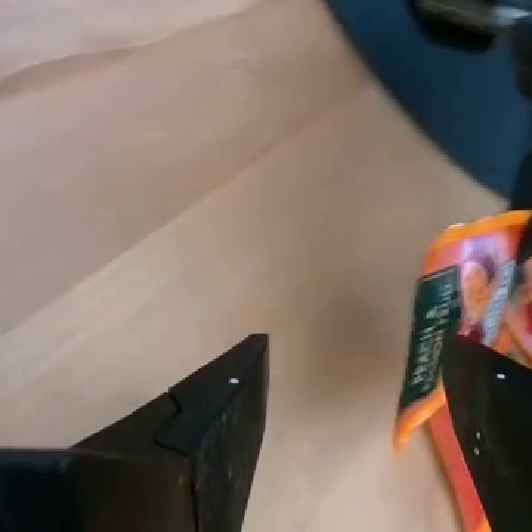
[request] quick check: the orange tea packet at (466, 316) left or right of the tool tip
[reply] Right
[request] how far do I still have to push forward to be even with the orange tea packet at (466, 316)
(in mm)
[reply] 28 mm
